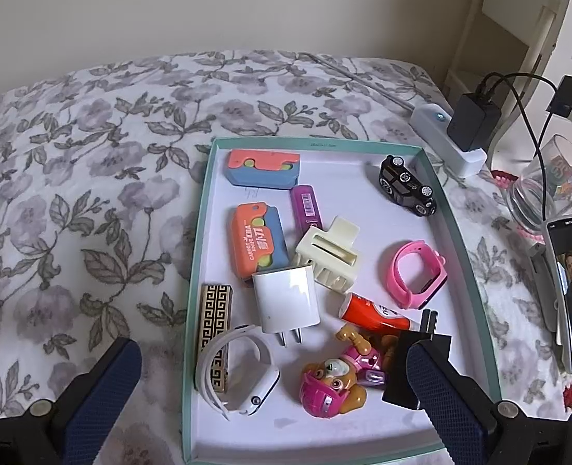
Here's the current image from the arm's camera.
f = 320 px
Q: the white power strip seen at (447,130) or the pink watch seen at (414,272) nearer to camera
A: Pretty sure it's the pink watch.
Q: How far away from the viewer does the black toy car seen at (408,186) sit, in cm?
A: Somewhere near 29.2 centimetres.
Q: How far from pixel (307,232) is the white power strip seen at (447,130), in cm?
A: That's roughly 25.0 centimetres.
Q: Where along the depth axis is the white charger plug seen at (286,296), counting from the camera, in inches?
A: 8.3 inches from the camera.
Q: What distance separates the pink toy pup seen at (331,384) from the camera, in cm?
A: 18.1 centimetres, roughly.
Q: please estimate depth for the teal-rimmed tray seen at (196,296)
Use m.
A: It's about 0.223 metres away.
